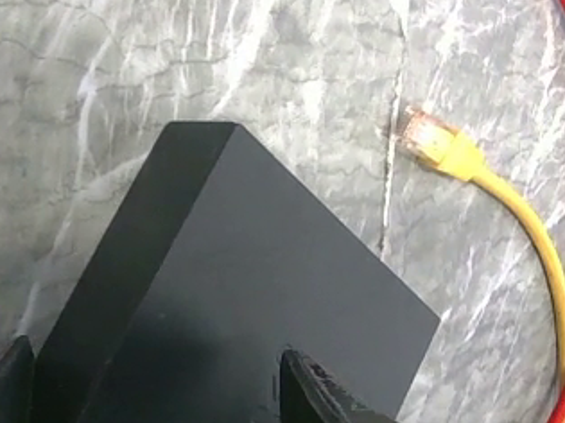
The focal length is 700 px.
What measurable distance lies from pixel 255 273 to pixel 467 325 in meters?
0.147

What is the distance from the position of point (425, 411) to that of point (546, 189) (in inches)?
4.20

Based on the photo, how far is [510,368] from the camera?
0.304m

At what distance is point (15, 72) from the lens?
0.139 metres

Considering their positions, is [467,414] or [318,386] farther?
[467,414]

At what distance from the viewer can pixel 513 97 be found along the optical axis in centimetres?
27.6

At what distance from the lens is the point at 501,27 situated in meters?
0.264

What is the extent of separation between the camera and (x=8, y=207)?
14.0 cm

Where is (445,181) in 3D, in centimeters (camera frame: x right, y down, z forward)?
(5.5, -0.9, 25.2)

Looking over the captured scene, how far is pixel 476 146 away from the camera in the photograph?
26.3 cm

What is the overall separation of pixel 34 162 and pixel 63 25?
1.14 inches

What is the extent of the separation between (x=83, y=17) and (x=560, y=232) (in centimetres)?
23.9

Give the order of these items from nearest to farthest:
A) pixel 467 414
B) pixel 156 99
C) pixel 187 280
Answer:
pixel 187 280, pixel 156 99, pixel 467 414

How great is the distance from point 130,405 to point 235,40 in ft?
0.310

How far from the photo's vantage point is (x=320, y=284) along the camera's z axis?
16.7cm

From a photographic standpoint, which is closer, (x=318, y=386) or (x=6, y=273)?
(x=318, y=386)

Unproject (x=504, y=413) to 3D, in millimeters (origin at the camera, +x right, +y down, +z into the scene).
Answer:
(94, 87, 307)

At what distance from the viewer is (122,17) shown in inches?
6.11

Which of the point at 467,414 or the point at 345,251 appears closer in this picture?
the point at 345,251

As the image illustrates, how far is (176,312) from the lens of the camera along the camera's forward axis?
13.8 cm

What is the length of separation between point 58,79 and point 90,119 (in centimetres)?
1.1

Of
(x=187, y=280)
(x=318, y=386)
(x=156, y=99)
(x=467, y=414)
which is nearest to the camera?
(x=318, y=386)

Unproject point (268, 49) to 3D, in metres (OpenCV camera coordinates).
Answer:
(-0.004, -0.041, 0.187)
